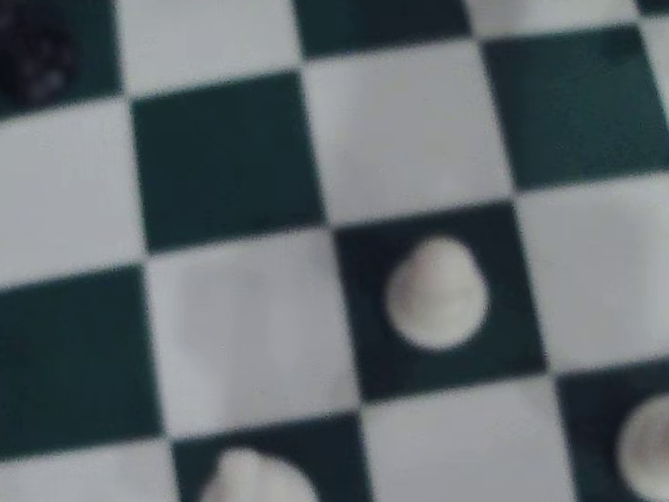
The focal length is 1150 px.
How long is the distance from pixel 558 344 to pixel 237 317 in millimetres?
62

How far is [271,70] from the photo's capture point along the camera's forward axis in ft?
0.776

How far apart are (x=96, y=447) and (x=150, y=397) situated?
0.047 ft

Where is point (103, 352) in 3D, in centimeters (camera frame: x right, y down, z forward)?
(-4.5, 2.0, 22.0)

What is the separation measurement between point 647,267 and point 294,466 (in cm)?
8.0

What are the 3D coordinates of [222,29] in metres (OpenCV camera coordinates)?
(-0.024, -0.048, 0.240)

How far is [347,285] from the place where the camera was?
0.729ft

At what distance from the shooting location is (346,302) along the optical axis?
0.726 ft

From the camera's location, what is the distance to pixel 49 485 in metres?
0.213

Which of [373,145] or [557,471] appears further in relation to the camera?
[373,145]

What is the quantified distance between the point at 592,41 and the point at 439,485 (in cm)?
9.9

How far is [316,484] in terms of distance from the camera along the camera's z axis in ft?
0.693

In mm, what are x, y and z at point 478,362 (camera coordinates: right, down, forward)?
(27, 21, 216)

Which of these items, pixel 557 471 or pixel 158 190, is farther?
pixel 158 190

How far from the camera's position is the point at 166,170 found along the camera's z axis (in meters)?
0.231

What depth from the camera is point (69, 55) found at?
0.235 m

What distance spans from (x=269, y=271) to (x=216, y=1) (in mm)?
63

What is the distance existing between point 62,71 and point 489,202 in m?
0.093

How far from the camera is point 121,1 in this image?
0.798 ft

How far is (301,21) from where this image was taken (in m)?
0.239
